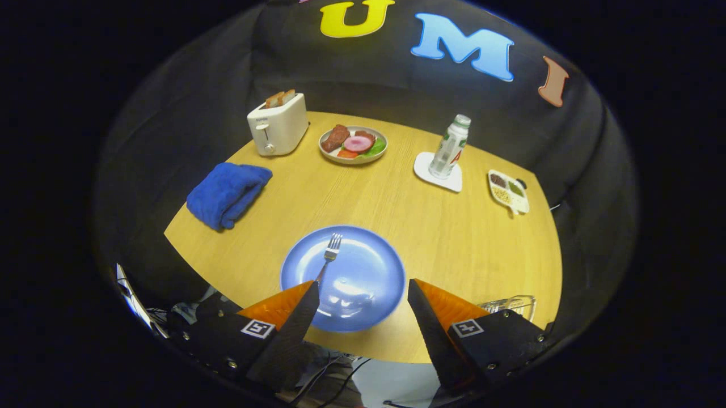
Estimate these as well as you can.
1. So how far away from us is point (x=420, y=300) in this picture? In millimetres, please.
approximately 116 millimetres
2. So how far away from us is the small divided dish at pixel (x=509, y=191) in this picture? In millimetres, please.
approximately 443 millimetres
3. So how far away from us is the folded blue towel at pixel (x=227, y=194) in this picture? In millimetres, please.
approximately 312 millimetres
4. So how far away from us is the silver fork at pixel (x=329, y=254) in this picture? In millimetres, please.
approximately 316 millimetres
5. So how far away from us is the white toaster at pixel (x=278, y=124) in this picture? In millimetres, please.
approximately 402 millimetres
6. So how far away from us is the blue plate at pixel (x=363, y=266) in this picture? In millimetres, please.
approximately 307 millimetres
